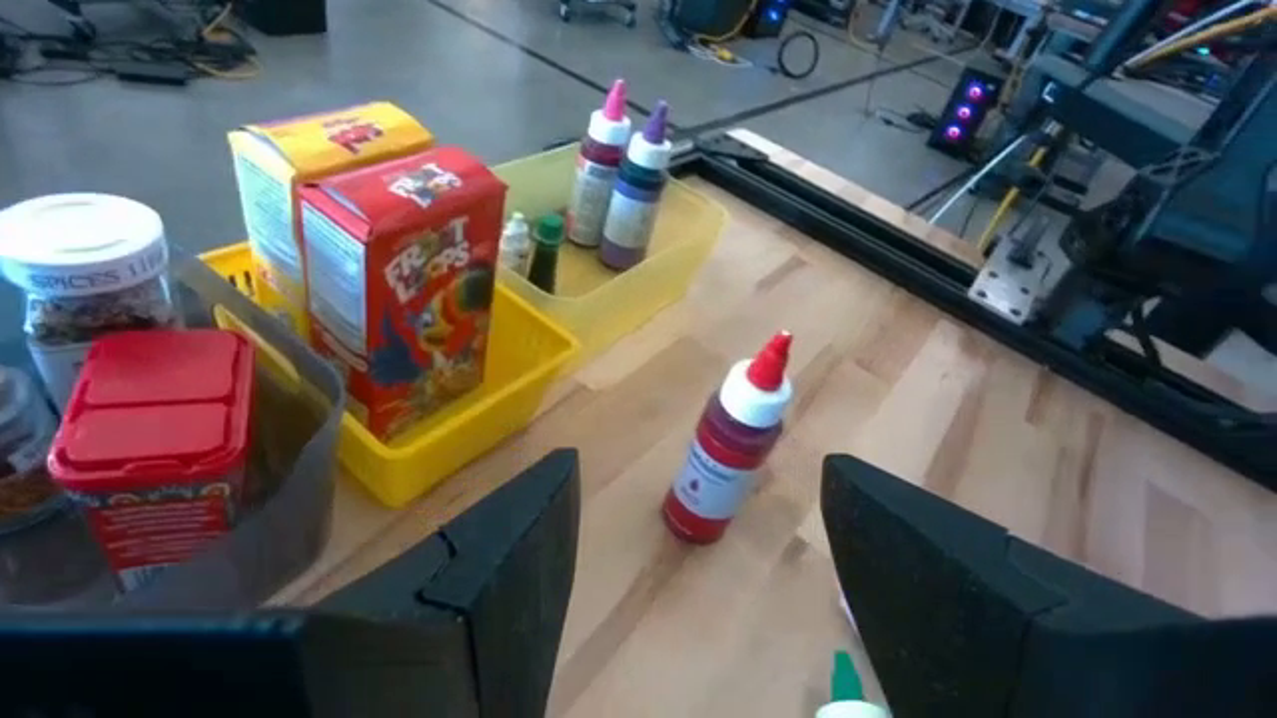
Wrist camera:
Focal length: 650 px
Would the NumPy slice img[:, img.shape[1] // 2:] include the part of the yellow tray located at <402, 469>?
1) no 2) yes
1
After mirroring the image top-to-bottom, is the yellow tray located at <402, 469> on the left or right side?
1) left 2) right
1
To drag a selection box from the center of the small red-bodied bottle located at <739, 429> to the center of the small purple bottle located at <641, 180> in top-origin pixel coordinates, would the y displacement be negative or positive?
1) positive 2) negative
2
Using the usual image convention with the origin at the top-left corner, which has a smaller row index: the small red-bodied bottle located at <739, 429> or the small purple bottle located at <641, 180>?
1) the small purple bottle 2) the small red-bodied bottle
1
